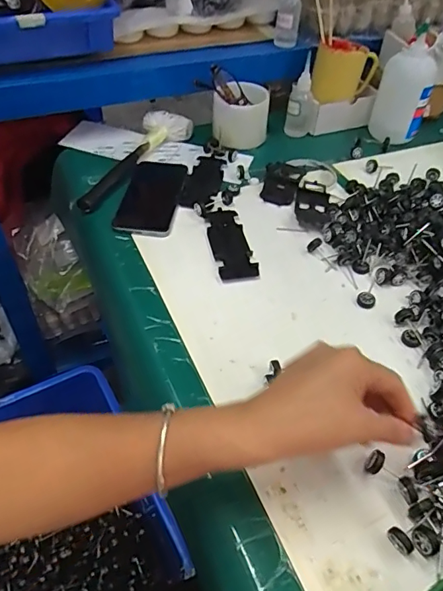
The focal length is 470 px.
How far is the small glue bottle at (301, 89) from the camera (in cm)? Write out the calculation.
Edges: (310, 50), (296, 138)
True size: about 14.7 cm
Apparent size = sqrt((310 - 296)^2 + (138 - 50)^2) = 89 px
Depth = focal length * true size / apparent size = 470 * 14.7 / 89 = 77.6 cm
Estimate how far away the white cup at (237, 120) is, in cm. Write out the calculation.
Edges: (241, 81), (241, 150)
True size: about 11.0 cm
Apparent size = 150 - 81 = 69 px
Depth = focal length * true size / apparent size = 470 * 11.0 / 69 = 74.9 cm
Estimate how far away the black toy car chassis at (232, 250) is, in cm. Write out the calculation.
Edges: (219, 209), (242, 280)
True size: about 9.3 cm
Apparent size = sqrt((242 - 219)^2 + (280 - 209)^2) = 75 px
Depth = focal length * true size / apparent size = 470 * 9.3 / 75 = 58.3 cm
